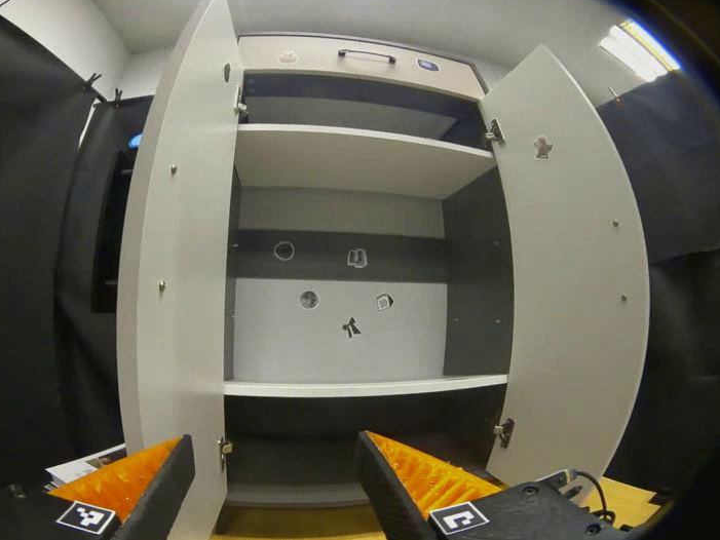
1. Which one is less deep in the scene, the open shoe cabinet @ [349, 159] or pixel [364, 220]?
Going with the open shoe cabinet @ [349, 159].
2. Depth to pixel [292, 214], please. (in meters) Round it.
0.71 m, roughly.
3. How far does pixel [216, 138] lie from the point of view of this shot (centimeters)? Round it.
34 cm.
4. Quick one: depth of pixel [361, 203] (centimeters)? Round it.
Estimated at 75 cm.
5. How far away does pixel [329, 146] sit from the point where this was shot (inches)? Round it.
Estimated at 22 in.
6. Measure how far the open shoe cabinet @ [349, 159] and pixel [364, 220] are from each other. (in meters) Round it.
Around 0.18 m.
